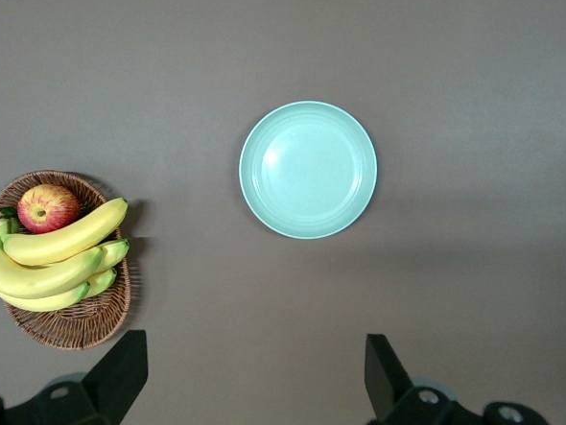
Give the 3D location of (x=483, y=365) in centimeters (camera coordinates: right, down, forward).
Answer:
(32.1, 24.5, 59.3)

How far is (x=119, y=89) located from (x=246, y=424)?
573 mm

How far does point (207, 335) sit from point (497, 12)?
0.650 meters

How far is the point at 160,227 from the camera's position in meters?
0.579

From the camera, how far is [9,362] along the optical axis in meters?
0.612

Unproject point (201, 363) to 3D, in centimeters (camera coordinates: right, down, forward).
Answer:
(-13.3, 24.7, 60.5)

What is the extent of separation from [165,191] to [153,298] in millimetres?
175

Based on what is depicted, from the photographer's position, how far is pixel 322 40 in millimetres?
540

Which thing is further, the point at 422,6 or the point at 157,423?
the point at 157,423

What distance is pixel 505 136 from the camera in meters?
0.550

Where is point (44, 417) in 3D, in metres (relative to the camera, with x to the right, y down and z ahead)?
(-0.060, 0.052, 0.093)

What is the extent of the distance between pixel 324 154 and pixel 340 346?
1.003 feet

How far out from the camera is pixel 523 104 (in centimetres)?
54.4

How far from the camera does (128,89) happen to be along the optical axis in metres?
0.553

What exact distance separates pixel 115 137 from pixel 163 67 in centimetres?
12.8

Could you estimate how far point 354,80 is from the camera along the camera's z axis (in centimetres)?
54.5

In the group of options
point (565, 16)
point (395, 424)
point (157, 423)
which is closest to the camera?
point (395, 424)

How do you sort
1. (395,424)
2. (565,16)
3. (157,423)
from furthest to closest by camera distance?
(157,423), (565,16), (395,424)

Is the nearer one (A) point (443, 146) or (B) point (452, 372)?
(A) point (443, 146)

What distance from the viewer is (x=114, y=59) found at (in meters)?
0.548

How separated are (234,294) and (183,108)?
0.295 m

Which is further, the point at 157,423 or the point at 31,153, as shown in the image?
the point at 157,423

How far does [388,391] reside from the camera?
117 mm
